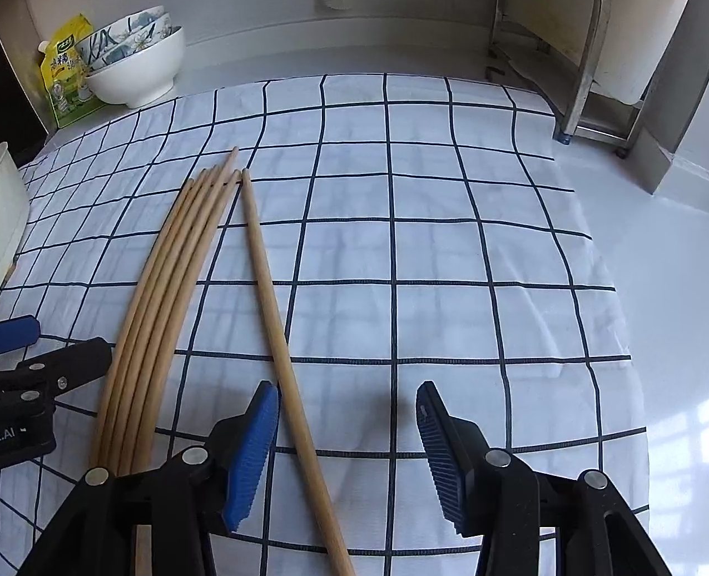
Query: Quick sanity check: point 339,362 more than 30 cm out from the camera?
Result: no
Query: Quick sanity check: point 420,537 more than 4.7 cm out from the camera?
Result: yes
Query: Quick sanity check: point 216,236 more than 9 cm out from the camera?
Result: yes
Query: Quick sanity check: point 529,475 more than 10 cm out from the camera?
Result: no
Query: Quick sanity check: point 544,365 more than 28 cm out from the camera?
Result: no
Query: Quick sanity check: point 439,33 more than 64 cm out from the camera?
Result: no
